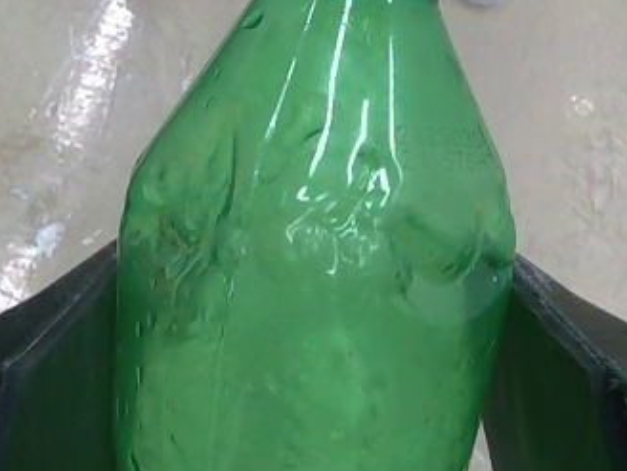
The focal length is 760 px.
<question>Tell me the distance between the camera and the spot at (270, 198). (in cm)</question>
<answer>9.5</answer>
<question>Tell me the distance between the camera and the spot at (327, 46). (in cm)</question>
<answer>9.7</answer>
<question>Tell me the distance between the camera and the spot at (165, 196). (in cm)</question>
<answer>10.3</answer>
